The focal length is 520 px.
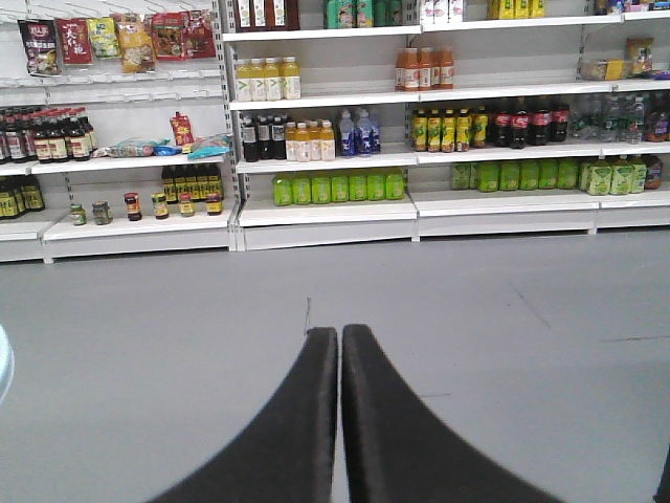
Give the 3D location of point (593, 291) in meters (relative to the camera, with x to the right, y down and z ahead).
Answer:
(1.030, 0.227, 2.066)

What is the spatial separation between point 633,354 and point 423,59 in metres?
1.537

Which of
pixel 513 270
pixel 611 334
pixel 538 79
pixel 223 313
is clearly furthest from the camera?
pixel 538 79

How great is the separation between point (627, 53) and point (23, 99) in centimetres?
306.3

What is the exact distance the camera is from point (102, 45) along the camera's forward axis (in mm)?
2550

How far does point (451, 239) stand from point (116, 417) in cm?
171.3

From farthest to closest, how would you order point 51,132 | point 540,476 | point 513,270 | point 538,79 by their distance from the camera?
point 538,79
point 51,132
point 513,270
point 540,476

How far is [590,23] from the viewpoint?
234.0 cm

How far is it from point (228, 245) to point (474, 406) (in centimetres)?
149.5

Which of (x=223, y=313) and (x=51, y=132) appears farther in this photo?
(x=51, y=132)

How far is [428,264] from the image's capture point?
2352 millimetres

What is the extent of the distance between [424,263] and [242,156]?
1.134 metres

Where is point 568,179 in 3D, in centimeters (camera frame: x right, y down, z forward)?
(122.9, -28.6, 271.5)

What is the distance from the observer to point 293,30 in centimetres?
243.6

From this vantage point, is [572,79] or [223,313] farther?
[572,79]

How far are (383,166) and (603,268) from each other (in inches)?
44.06

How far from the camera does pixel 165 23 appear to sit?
253.8 cm

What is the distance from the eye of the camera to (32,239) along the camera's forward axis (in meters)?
2.517

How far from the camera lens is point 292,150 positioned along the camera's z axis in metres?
2.520

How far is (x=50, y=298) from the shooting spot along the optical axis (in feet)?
7.269

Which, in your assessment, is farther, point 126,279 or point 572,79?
point 572,79

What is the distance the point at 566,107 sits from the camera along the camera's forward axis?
2.594 m

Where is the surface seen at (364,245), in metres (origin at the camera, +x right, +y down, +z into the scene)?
(0.160, 0.056, 2.582)
